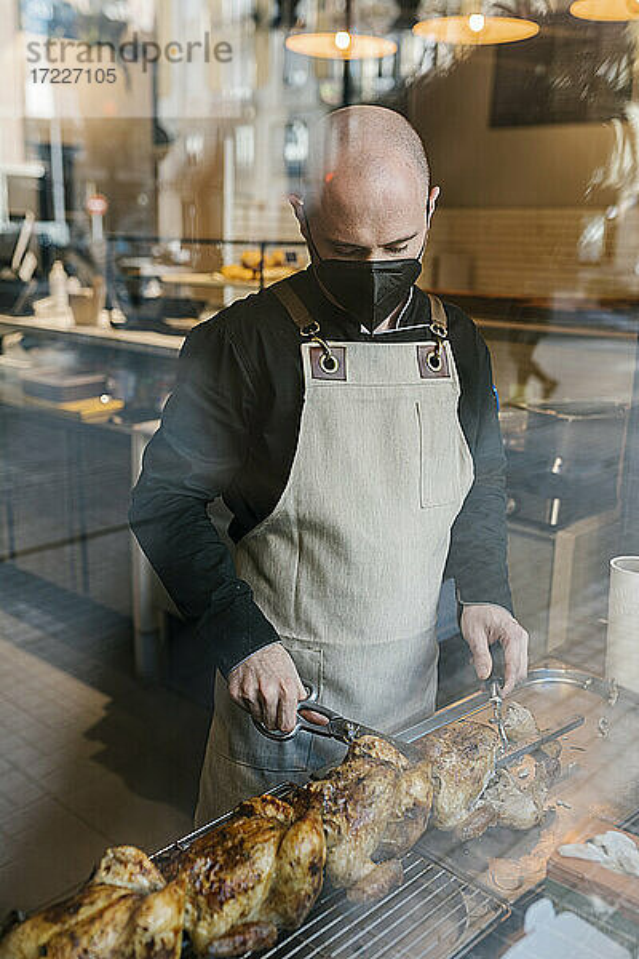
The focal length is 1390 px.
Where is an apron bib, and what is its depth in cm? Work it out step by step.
Location: (350, 553)
Edge pixels: (288, 779), (432, 299)
Size in the image = √((432 − 288)² + (779 − 299)²) = 501 px
True size ≈ 64.6 cm
Depth = focal length × true size ÷ size in the image = 1390 × 64.6 ÷ 501 = 179.2 cm
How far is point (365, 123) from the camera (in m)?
1.677
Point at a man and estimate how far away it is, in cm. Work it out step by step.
Location: (333, 472)
Edge pixels: (294, 779), (376, 107)
Size in the image = √((376 − 294)² + (779 − 107)²) = 677 px
True size ≈ 87.1 cm
Depth = focal length × true size ÷ size in the image = 1390 × 87.1 ÷ 677 = 178.8 cm
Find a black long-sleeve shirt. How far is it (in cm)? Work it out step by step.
Location: (261, 448)
Edge pixels: (133, 496), (494, 403)
Size in the image = √((494 − 133)² + (496 − 403)²) = 373 px
True size ≈ 48.4 cm
Depth = focal length × true size ÷ size in the image = 1390 × 48.4 ÷ 373 = 180.4 cm
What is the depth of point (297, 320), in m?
1.788
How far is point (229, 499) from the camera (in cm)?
184.7
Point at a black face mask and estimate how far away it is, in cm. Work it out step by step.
Location: (366, 283)
Edge pixels: (315, 275), (409, 290)
Size in the image = √((409 − 315)² + (290 − 275)²) = 95 px
True size ≈ 11.8 cm
Depth = focal length × true size ÷ size in the image = 1390 × 11.8 ÷ 95 = 172.7 cm
